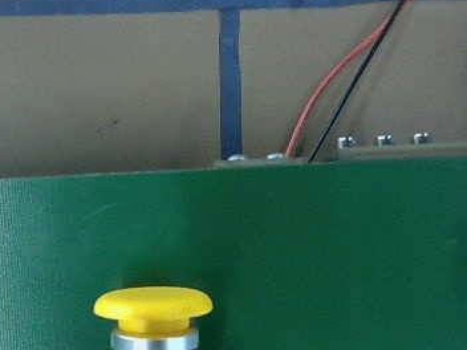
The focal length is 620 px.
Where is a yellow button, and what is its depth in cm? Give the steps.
Pixel: (146, 312)
Edge pixels: (94, 311), (208, 311)
Span in the image = 208 - 94 = 114 px
Actual span ~ 4.1 cm
Depth = focal length * actual span / span in the image = 620 * 4.1 / 114 = 22.3 cm
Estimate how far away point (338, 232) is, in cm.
23.0
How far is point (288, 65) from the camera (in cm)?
29.4
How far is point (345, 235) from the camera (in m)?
0.230
